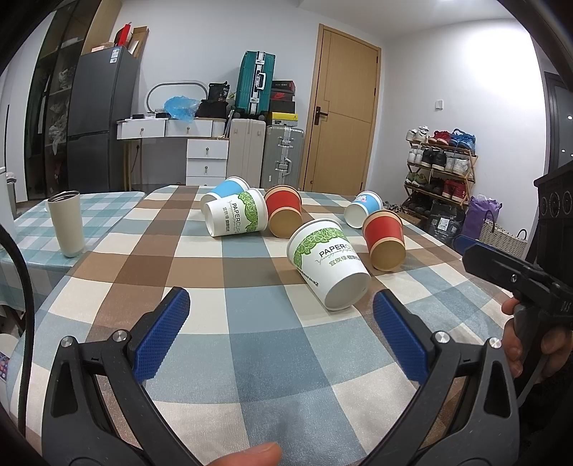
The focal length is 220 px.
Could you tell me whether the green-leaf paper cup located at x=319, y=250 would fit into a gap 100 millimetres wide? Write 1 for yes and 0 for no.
1
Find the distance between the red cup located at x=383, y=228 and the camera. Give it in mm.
It's roughly 305 millimetres from the lens.
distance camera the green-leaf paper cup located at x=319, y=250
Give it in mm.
I'd say 223 millimetres.
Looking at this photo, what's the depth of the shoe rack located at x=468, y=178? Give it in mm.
The depth is 1302 millimetres.
